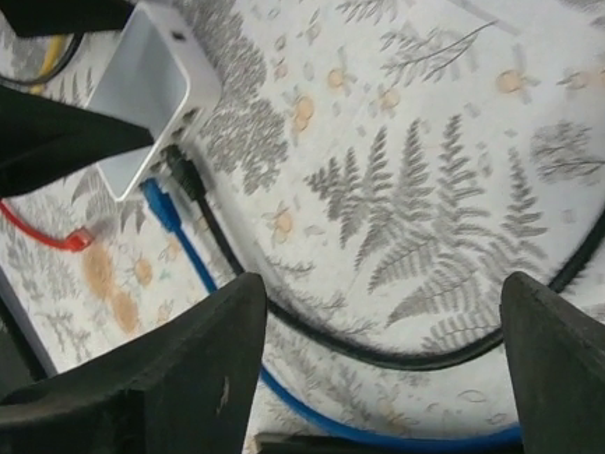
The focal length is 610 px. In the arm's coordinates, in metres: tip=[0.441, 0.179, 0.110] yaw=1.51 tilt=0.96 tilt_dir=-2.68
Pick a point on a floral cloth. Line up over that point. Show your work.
Floral cloth: at (411, 147)
Going straight down, the gripper lands at: (541, 239)
Offset right in the picture ~ -0.060 m
Offset up in the picture ~ 0.035 m
Picture right, in the arm's axes = (cos(yaw), sin(yaw)) = (cos(1.51), sin(1.51)) = (0.061, 0.998)
Picture up, in the arm's axes = (-sin(yaw), cos(yaw)) = (-0.998, 0.061)
Move = offset right * picture right + offset up * picture up = -0.060 * (0.061, 0.998) + 0.035 * (-0.998, 0.061) = (-0.039, -0.058) m
Target = tip + move = (0.441, 0.179) + (-0.039, -0.058) = (0.402, 0.121) m
Distance to move = sqrt((-0.039)**2 + (-0.058)**2) = 0.070 m
Already lined up (within 0.02 m)? 0.070 >= 0.02, so no
